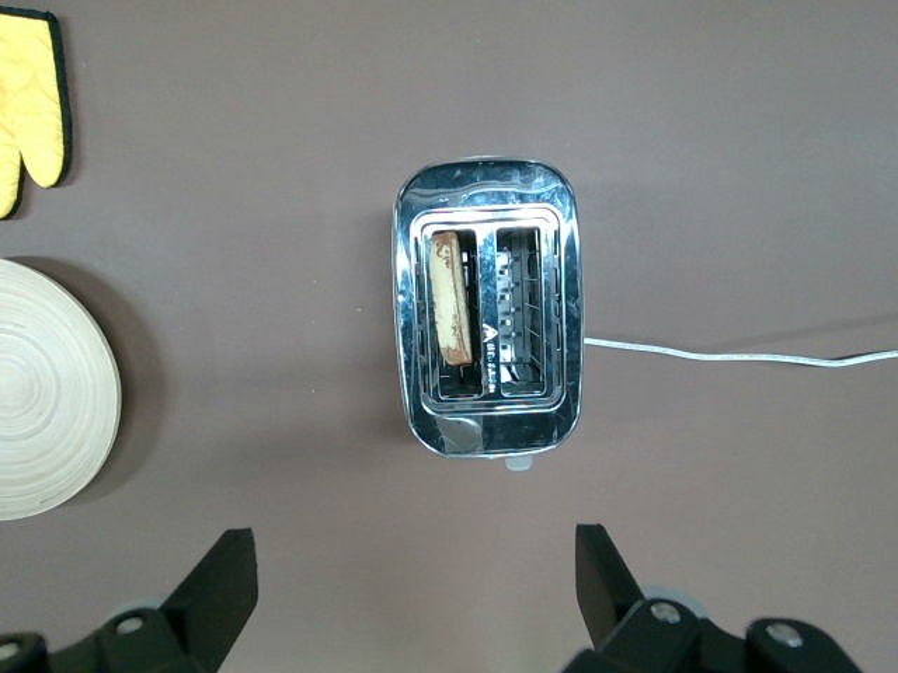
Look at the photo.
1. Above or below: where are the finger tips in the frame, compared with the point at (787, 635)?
above
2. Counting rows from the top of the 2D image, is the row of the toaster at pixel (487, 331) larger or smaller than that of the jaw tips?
smaller
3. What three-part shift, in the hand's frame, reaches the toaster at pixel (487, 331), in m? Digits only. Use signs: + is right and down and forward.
(0.042, -0.033, 0.288)
